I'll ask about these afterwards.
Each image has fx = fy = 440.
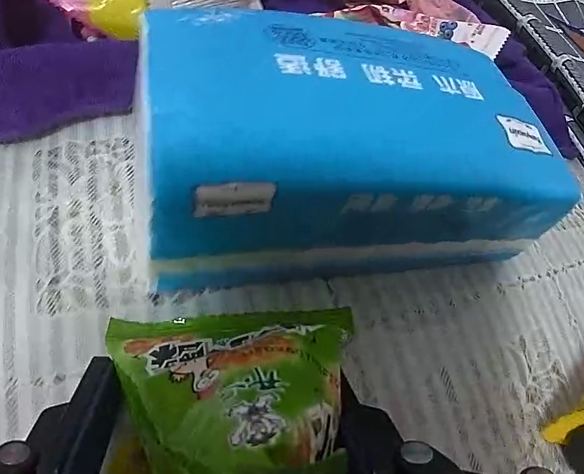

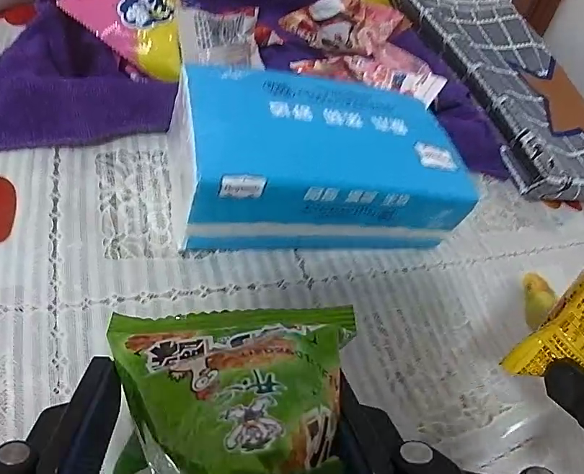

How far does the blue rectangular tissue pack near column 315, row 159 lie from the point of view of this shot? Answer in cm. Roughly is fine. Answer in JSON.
{"value_cm": 20}

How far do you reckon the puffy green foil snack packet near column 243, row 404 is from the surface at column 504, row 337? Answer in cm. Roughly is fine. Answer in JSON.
{"value_cm": 21}

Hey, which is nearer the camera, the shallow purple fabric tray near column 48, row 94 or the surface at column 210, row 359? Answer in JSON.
{"value": "surface at column 210, row 359"}

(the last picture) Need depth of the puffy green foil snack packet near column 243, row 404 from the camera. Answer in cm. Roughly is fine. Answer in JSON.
{"value_cm": 9}

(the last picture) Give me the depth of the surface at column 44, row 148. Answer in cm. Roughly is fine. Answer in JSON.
{"value_cm": 23}

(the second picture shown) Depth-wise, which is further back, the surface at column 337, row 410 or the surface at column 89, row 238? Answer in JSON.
{"value": "surface at column 89, row 238"}

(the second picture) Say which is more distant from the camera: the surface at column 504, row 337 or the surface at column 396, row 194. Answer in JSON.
{"value": "surface at column 504, row 337"}

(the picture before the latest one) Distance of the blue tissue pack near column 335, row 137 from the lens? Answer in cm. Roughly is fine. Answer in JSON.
{"value_cm": 11}

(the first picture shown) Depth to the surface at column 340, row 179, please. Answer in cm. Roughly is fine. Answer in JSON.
{"value_cm": 11}

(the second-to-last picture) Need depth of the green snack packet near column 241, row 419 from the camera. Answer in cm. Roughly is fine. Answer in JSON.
{"value_cm": 8}

